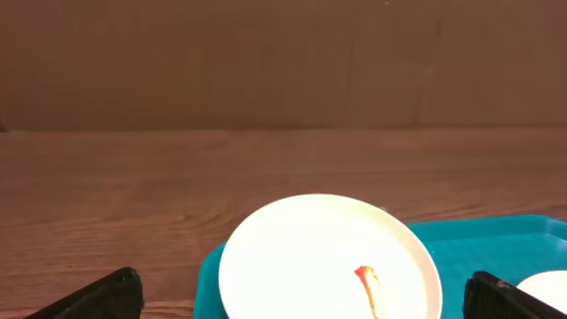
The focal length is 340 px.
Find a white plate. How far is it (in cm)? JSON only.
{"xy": [298, 245], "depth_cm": 32.7}
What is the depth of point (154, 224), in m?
0.373
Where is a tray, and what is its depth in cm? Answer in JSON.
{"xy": [523, 245], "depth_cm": 36.2}
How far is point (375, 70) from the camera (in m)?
0.572
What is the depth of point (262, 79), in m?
0.563
